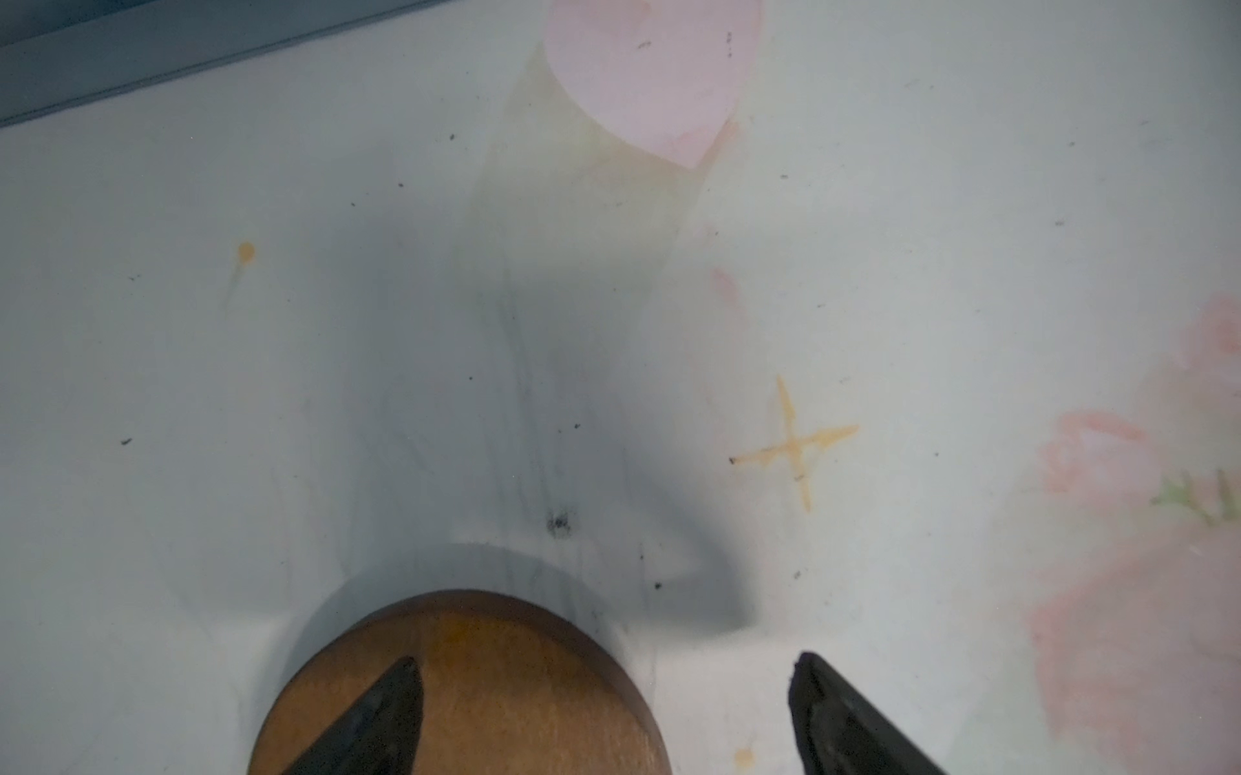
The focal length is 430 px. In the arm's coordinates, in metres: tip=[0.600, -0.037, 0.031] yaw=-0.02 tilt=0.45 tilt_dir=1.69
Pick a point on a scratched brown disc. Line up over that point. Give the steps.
Scratched brown disc: pixel (532, 703)
Going straight down, the gripper lands at: (605, 629)
Offset right in the image ≈ -0.017 m
Offset up in the image ≈ -0.012 m
Image right, in the arm's axes = (cos(yaw), sin(yaw)) = (cos(-0.02), sin(-0.02)) = (1.000, -0.020)
Image up, in the arm's axes = (-sin(yaw), cos(yaw)) = (0.020, 1.000)
Move = offset right · image right + offset up · image up = -0.017 · (1.000, -0.020) + (-0.012) · (0.020, 1.000) = (-0.017, -0.012) m
New position = tip + move = (0.600, -0.037) + (-0.017, -0.012) = (0.583, -0.049) m
Distance to move = √((-0.017)² + (-0.012)²) = 0.021 m
Already lined up (within 0.02 m)? 0.021 ≥ 0.02, so no
